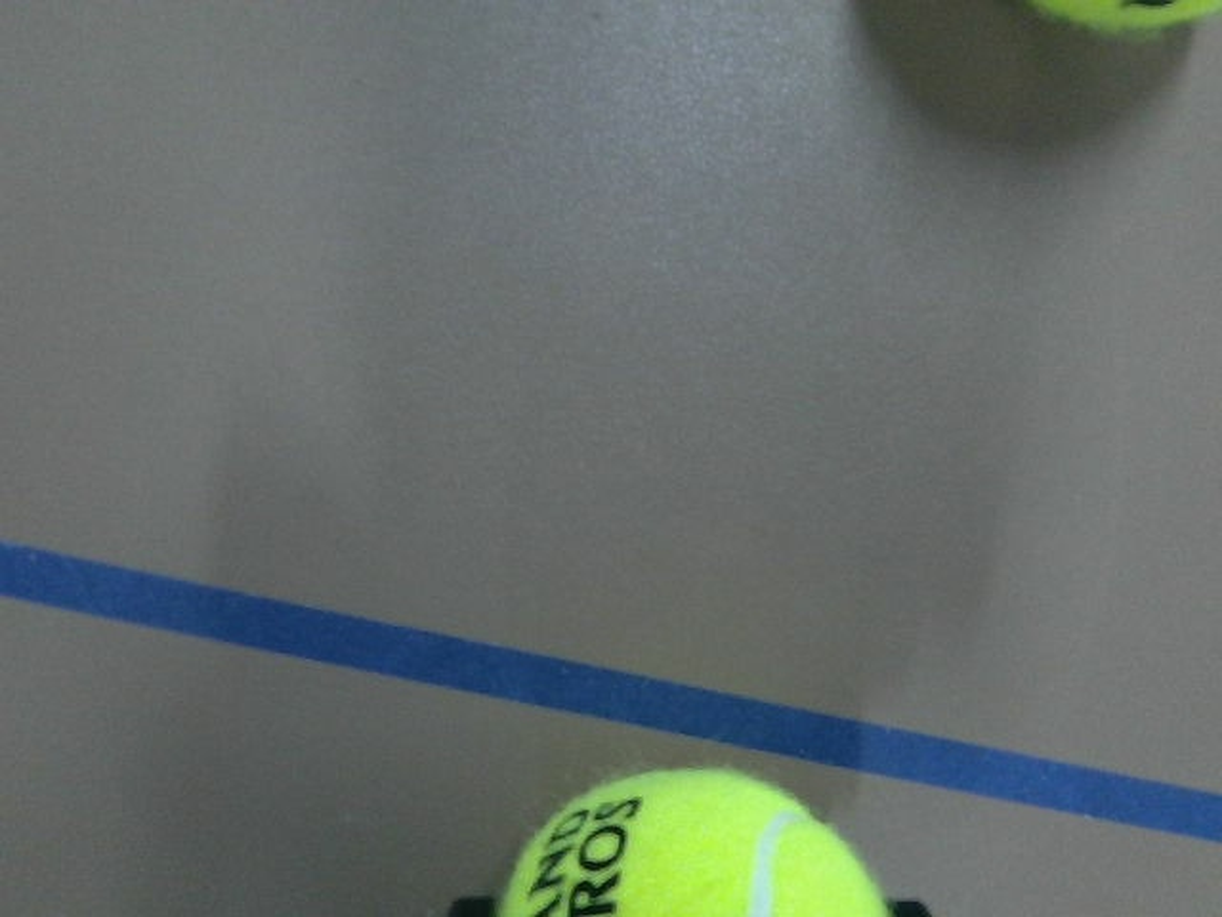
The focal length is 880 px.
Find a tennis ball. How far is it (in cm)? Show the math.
Pixel: (659, 841)
Edge pixels: (527, 843), (844, 843)
Apparent size = 844 − 527 = 317 px
Physical size ≈ 5.1 cm
Distance = focal length × physical size / apparent size = 880 × 5.1 / 317 = 14.2 cm
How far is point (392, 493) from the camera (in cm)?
16.6
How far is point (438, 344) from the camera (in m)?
0.165
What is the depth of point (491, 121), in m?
0.163
